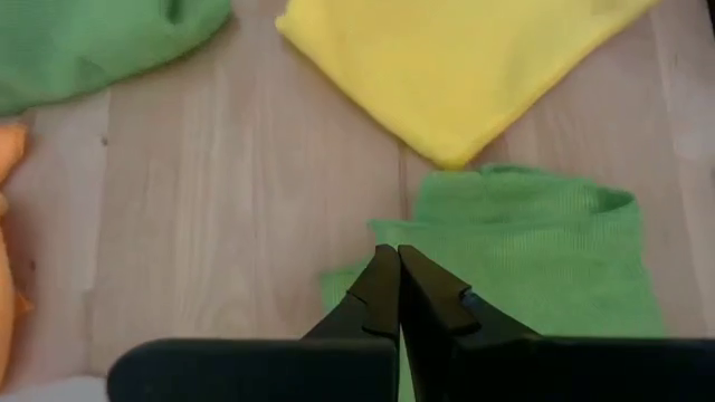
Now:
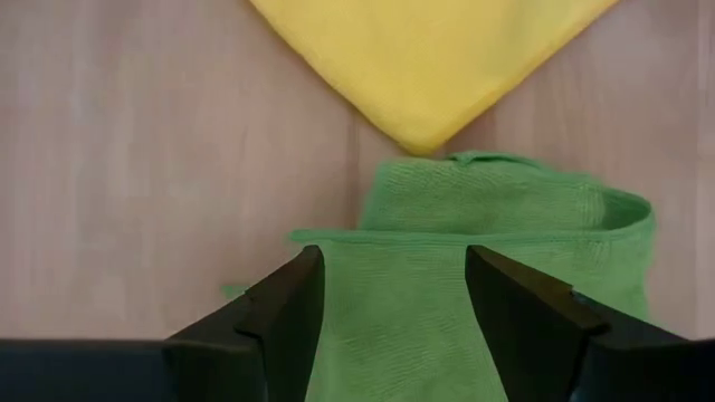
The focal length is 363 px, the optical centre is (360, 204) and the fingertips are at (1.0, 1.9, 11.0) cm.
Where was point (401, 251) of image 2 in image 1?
[444, 238]
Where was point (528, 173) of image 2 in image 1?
[535, 178]
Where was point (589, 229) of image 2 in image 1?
[586, 214]
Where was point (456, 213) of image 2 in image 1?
[482, 210]
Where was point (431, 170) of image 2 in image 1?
[460, 179]
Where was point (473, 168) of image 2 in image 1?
[492, 176]
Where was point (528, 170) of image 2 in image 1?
[535, 175]
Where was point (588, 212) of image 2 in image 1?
[584, 203]
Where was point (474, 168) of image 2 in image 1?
[493, 176]
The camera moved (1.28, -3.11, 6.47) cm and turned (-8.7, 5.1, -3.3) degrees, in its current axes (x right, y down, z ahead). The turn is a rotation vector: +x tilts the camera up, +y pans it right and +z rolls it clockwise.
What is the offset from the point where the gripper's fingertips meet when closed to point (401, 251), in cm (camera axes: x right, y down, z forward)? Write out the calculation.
Same point in image 1: (444, 238)
Lens distortion: small
Corrected for the turn = (444, 238) rotated by (8.7, -5.1, 3.3) degrees = (410, 186)
Shift in y = 186 - 251 = -65 px
Pixels from centre = 186 - 204 = -18 px
Depth = (focal length * move down - pixels from centre * move ahead) / shift = (363 * (-3.11) - (-18) * 6.47) / (-65) = (-1128.93 - (-116.46)) / (-65) = -1012.47 / (-65) = 15.6 cm
Right of the camera = (x - centre x) * depth / focal length = (401 - 360) * 15.6 / 363 = 1.8 cm
Down from the camera = (y - centre y) * depth / focal length = (251 - 204) * 15.6 / 363 = 2.0 cm
From the fingertips = (right, down, depth) - fingertips = (1.8, 2.0, 15.6) - (1.0, 1.9, 11.0) = (0.8, 0.1, 4.6) cm
Between the fingers? no
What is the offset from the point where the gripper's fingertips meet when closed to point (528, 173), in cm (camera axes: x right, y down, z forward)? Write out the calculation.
Same point in image 1: (535, 178)
Lens distortion: small
Corrected for the turn = (535, 178) rotated by (8.7, -5.1, 3.3) degrees = (502, 133)
Shift in y = 133 - 173 = -40 px
Pixels from centre = 133 - 204 = -71 px
Depth = (focal length * move down - pixels from centre * move ahead) / shift = (363 * (-3.11) - (-71) * 6.47) / (-40) = (-1128.93 - (-459.37)) / (-40) = -669.56 / (-40) = 16.7 cm
Right of the camera = (x - centre x) * depth / focal length = (528 - 360) * 16.7 / 363 = 7.7 cm
Down from the camera = (y - centre y) * depth / focal length = (173 - 204) * 16.7 / 363 = -1.4 cm
From the fingertips = (right, down, depth) - fingertips = (7.7, -1.4, 16.7) - (1.0, 1.9, 11.0) = (6.7, -3.3, 5.7) cm
Between the fingers? no
